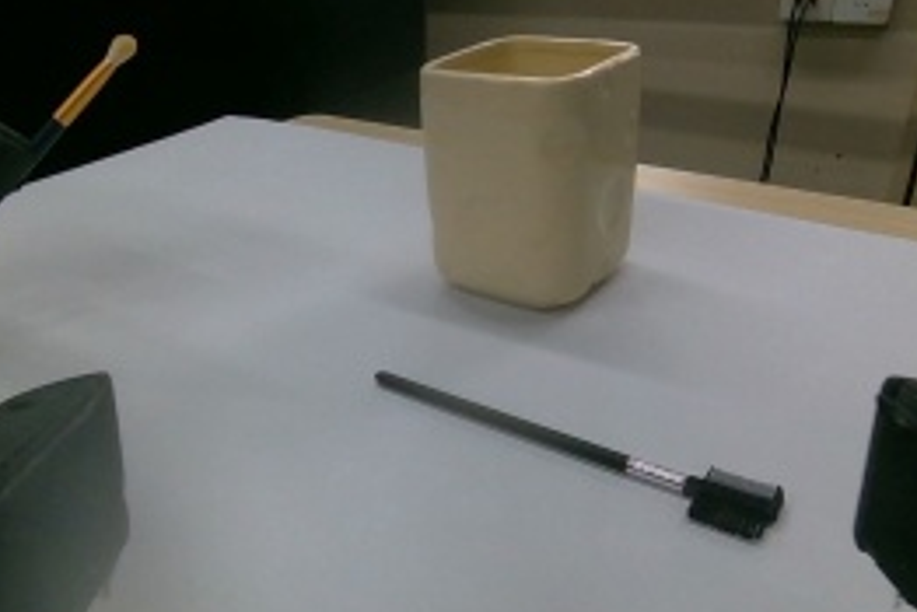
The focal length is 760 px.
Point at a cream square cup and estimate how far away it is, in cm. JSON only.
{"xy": [530, 166], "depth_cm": 32.2}
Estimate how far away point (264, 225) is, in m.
0.488
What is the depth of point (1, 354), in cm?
37.4
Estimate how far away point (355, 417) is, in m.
0.306
